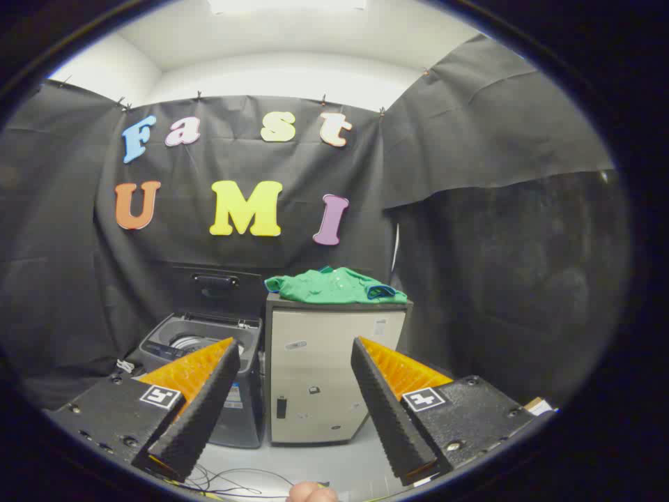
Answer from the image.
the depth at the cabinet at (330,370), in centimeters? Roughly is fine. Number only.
58

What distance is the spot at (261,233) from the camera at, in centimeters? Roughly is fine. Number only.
106

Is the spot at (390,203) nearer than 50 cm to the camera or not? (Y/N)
N.

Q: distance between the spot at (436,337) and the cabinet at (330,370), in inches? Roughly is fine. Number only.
20

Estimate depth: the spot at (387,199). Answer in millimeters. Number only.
1128

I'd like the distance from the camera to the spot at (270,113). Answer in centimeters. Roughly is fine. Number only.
99

